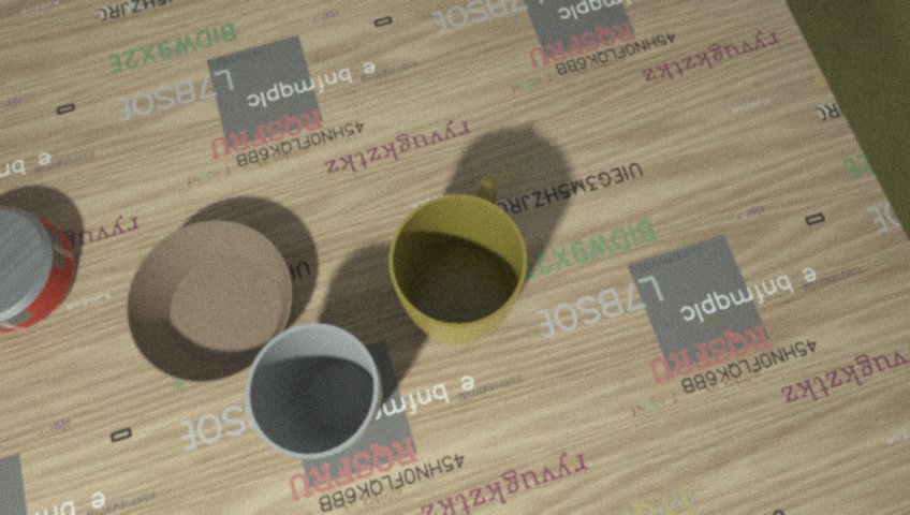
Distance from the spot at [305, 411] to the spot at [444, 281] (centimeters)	13.1
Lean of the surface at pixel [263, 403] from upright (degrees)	4
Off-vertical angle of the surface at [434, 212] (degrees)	0
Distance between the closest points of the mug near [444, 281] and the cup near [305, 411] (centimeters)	3.3
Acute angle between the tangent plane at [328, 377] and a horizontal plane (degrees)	0
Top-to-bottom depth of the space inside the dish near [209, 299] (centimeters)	3.2
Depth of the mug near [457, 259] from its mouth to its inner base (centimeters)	9.3
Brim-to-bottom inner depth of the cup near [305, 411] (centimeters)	8.6
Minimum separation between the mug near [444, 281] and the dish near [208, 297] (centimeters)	7.2
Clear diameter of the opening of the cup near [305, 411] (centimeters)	6.9
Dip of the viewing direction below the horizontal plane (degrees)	75
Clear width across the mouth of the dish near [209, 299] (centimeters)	10.8
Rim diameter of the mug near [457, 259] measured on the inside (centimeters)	7.5
